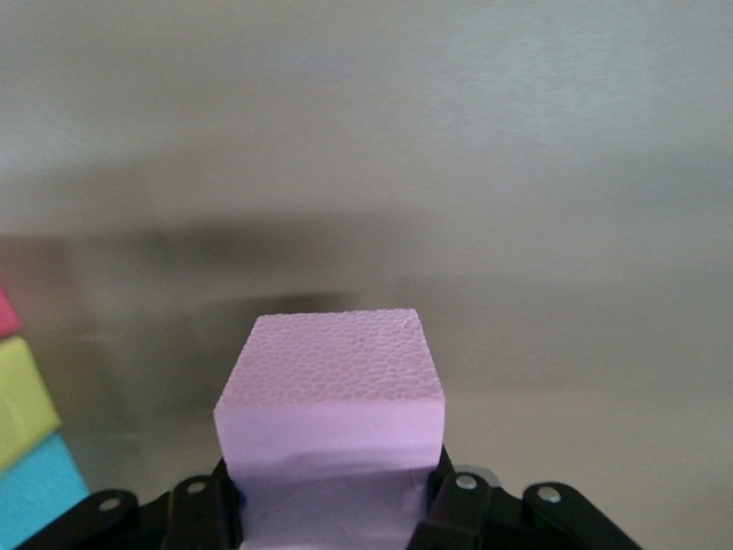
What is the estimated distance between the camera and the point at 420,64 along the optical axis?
0.223 m

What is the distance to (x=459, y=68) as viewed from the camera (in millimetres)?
223

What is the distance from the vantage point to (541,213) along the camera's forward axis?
239 millimetres

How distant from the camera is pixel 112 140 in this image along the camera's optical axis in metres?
0.240

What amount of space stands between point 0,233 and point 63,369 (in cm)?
8.9

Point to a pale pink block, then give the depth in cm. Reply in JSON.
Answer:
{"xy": [331, 389], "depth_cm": 11.8}

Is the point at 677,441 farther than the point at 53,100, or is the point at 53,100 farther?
the point at 677,441

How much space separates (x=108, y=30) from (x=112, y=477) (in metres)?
0.274

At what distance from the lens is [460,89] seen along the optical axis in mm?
225

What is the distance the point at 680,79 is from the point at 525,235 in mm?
106

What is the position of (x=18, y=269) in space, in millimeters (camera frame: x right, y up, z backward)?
(-208, 4, -261)

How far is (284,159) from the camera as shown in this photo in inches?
9.37

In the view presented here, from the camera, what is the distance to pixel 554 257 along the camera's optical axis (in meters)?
0.245

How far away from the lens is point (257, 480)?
120mm

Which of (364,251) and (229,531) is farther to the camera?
(364,251)

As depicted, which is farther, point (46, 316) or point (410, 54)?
point (46, 316)

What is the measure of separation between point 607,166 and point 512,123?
0.056 metres

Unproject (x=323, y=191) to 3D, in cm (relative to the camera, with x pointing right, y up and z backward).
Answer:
(-2.5, 4.6, -24.2)
